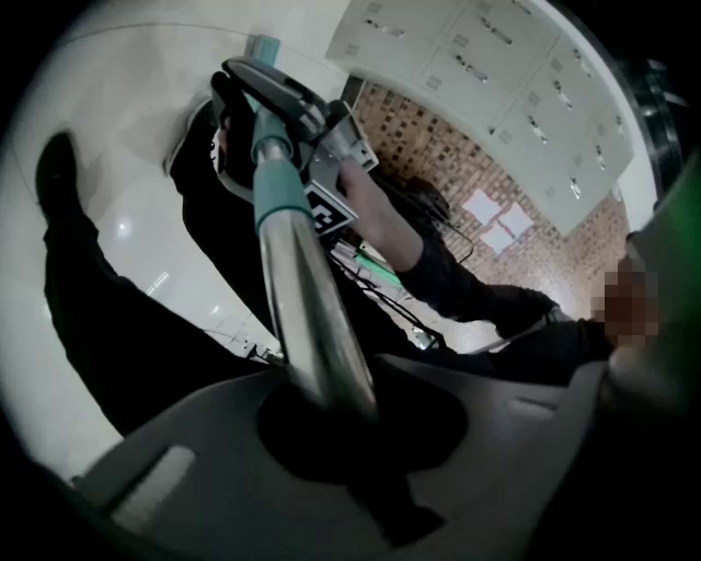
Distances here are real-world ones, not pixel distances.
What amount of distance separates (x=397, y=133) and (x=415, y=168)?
0.892ft

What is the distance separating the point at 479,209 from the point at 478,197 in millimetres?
102

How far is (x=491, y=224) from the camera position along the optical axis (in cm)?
107.0

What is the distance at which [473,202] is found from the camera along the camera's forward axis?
1.015 m

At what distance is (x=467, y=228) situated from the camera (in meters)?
1.186

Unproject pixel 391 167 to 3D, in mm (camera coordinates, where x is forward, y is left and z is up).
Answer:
(1037, -286, 814)

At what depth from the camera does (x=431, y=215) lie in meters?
0.982

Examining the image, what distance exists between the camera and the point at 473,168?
0.847 metres

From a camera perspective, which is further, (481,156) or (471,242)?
(471,242)

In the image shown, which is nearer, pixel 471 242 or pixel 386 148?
pixel 386 148

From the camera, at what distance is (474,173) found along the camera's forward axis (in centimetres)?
87.0

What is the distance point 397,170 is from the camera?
1043 mm

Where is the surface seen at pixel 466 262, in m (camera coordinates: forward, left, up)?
(1.422, -1.115, 0.173)

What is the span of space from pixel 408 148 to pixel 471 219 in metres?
0.739

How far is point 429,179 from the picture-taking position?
1015 mm

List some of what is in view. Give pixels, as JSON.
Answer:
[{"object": "steel handle", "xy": [311, 319]}, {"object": "teal sleeve", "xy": [276, 181]}]

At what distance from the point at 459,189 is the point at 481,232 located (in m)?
0.441
